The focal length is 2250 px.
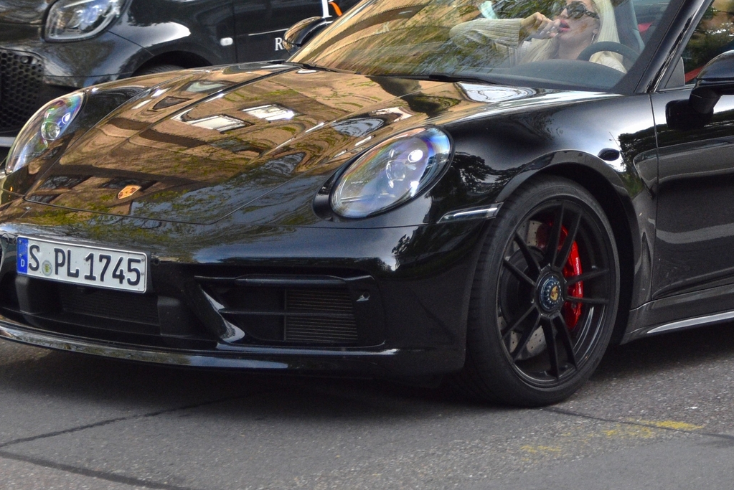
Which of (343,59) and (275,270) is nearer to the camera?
(275,270)

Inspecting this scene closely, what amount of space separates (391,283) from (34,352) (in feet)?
5.19

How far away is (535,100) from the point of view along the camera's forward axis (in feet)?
22.5

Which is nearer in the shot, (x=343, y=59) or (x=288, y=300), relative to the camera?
(x=288, y=300)

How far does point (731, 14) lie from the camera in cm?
749

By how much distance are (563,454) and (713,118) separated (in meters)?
1.52

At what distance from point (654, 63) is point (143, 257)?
6.06 feet

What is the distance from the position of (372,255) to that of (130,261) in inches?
27.1

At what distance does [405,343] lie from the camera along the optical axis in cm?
633

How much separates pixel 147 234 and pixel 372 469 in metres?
0.97

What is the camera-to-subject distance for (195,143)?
6.73 m

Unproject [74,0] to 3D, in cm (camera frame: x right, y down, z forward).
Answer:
(-135, -113, 1044)

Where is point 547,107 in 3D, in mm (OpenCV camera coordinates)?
(547, -414, 6788)

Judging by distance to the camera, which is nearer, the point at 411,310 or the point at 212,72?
the point at 411,310

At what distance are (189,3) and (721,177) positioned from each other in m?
4.11

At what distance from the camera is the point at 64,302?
21.6 feet

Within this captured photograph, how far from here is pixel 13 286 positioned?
21.9 ft

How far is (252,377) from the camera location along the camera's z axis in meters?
6.90

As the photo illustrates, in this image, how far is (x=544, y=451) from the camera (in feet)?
20.4

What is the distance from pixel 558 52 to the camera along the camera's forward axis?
7.24m

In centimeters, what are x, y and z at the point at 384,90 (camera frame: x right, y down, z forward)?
(5, -48, 702)
